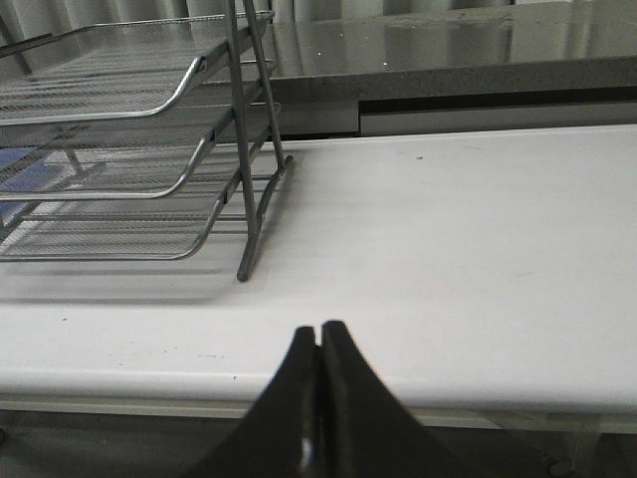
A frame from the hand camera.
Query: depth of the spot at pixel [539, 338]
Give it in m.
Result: about 0.356 m
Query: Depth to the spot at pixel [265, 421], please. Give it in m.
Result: about 0.074 m
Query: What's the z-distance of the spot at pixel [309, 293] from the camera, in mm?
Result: about 425 mm
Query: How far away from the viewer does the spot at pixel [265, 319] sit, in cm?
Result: about 40.0 cm
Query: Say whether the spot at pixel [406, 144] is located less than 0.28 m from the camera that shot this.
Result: no
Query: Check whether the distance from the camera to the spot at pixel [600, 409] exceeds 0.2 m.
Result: yes
